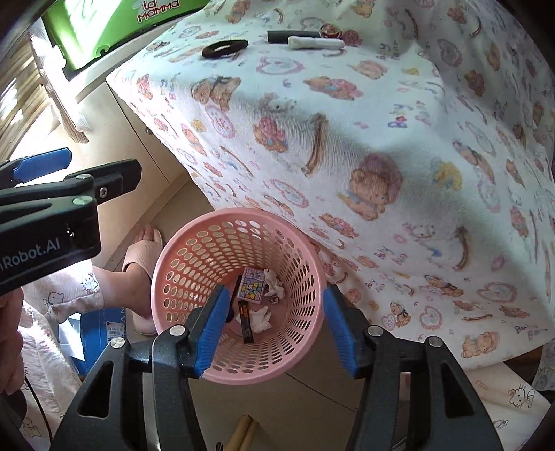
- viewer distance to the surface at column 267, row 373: 211 mm
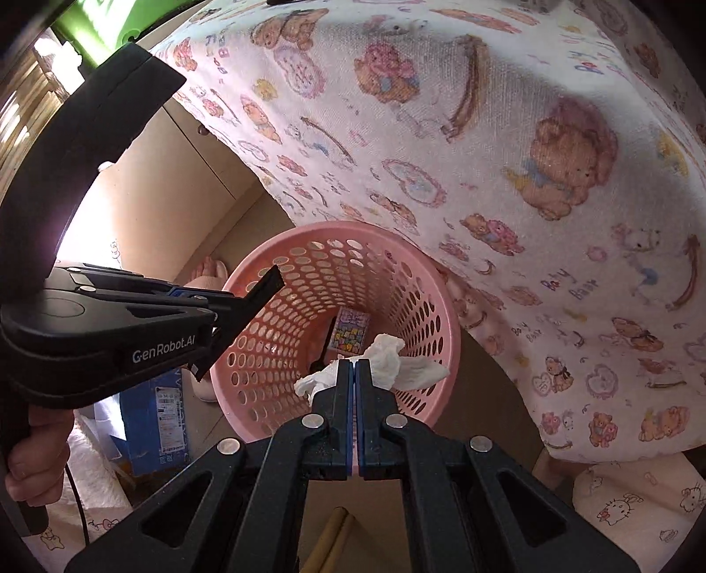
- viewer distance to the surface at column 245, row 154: 229 mm
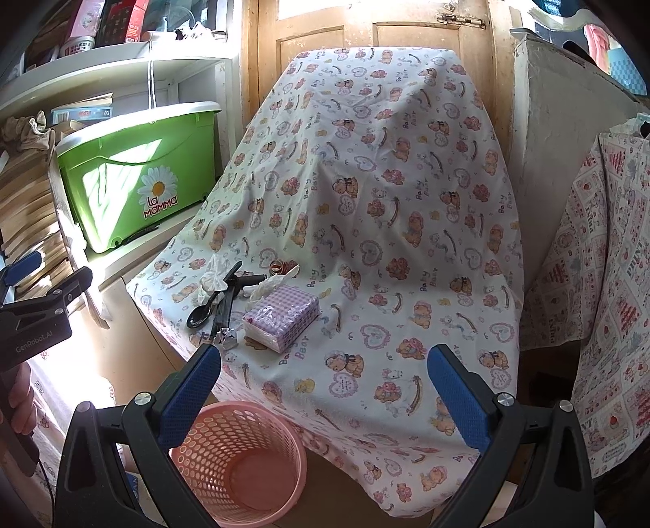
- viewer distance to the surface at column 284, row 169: 382 mm
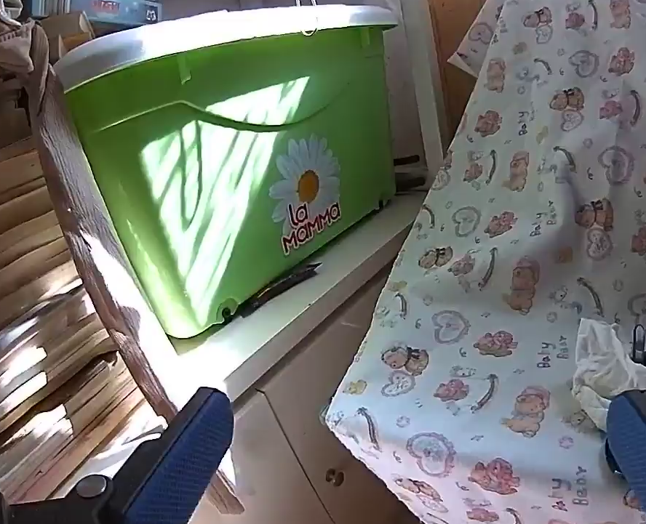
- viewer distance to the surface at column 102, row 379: 319 mm
